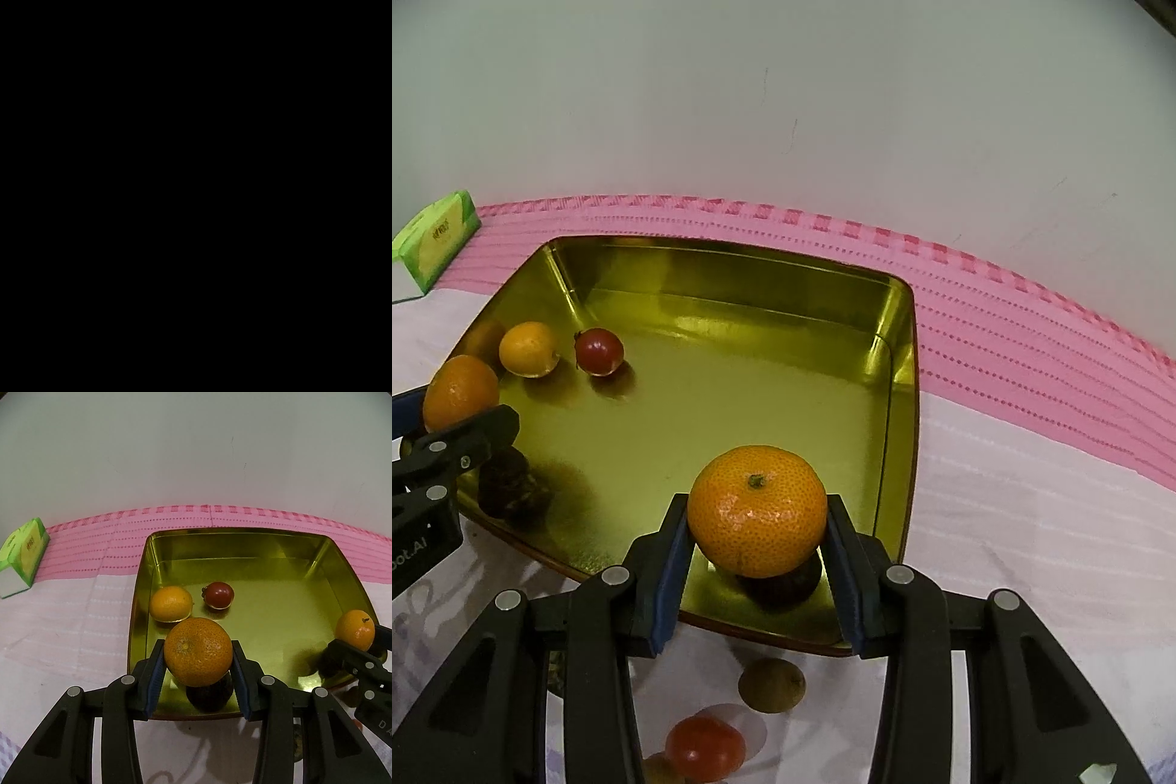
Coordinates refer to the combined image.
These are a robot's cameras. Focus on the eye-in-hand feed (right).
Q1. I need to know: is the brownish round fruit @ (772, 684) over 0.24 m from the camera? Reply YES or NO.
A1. NO

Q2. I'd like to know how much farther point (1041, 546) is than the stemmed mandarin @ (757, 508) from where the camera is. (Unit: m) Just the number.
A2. 0.061

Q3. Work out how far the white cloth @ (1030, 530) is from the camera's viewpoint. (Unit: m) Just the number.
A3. 0.160

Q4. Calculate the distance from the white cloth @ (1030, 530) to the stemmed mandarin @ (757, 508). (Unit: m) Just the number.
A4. 0.163

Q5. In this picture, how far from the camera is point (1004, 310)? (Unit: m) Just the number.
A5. 0.249

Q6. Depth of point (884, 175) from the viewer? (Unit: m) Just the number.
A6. 0.256

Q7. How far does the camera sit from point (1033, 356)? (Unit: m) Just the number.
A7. 0.228

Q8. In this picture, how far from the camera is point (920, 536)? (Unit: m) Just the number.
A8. 0.159

